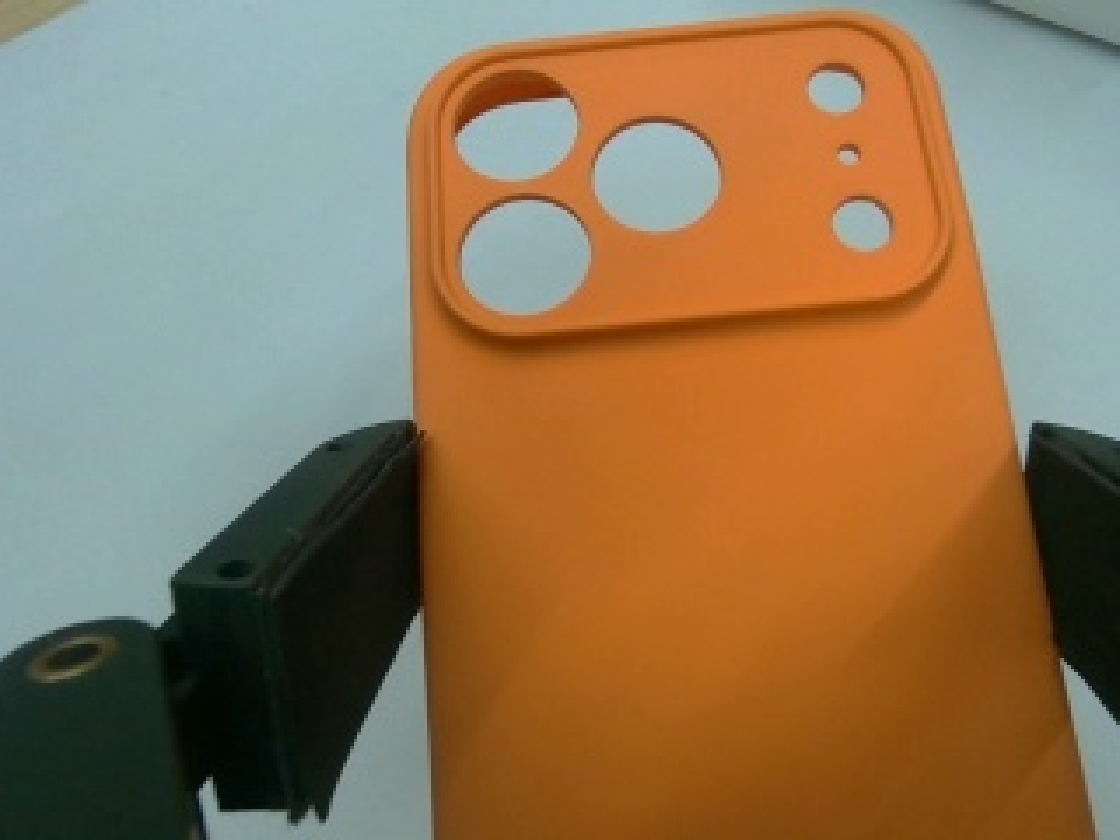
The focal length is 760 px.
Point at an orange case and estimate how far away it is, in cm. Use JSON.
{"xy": [743, 656], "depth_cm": 8.1}
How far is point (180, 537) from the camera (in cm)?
19.9
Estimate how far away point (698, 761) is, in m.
0.080
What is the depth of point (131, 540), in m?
0.199
